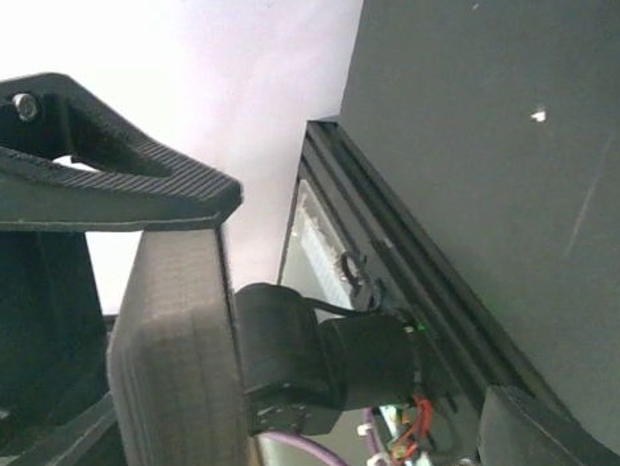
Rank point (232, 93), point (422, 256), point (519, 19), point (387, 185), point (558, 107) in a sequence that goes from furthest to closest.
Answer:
point (232, 93) → point (387, 185) → point (422, 256) → point (519, 19) → point (558, 107)

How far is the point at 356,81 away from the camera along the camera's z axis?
47.1cm

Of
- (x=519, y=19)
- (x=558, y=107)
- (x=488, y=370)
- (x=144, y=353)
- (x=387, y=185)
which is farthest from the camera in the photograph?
(x=387, y=185)

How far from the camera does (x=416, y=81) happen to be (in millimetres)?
374

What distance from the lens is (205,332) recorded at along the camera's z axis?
0.08 meters

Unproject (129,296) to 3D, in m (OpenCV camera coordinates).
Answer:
(-0.029, 0.010, 0.084)

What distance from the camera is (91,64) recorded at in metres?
0.50

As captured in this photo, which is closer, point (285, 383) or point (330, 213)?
point (285, 383)

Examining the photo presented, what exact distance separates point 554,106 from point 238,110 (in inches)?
14.95

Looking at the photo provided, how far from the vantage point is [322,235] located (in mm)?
549

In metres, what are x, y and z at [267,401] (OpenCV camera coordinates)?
(-0.024, 0.095, 0.289)

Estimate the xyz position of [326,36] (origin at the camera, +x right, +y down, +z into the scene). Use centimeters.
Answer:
(1.7, -20.7, 54.3)

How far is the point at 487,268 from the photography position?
30.3 centimetres

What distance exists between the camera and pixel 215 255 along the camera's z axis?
0.311 feet

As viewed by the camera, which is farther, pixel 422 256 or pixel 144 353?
pixel 422 256

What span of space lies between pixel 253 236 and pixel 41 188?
578 mm

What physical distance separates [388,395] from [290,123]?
354mm

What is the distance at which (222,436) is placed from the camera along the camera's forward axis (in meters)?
0.08

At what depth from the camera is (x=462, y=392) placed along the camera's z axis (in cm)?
30.8

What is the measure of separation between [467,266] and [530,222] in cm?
6.0

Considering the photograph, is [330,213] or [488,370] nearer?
[488,370]

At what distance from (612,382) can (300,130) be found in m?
0.44

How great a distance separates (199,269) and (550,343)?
22.4 centimetres
